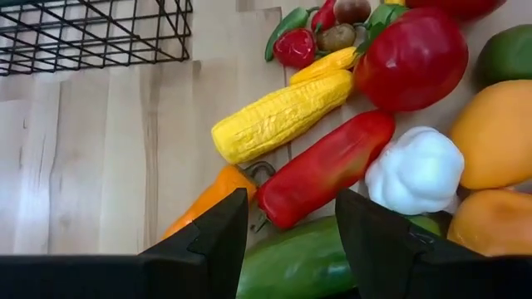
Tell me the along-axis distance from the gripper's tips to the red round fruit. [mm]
73 mm
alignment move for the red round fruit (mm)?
74 mm right, then 54 mm up
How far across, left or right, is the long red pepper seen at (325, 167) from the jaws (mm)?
29 mm right
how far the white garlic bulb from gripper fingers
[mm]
89 mm
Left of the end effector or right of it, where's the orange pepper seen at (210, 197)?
Left
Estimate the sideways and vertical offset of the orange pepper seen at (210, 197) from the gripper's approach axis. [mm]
53 mm left, then 44 mm down
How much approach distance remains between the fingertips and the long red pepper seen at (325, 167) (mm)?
75 mm
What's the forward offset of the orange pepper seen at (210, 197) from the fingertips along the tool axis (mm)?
79 mm
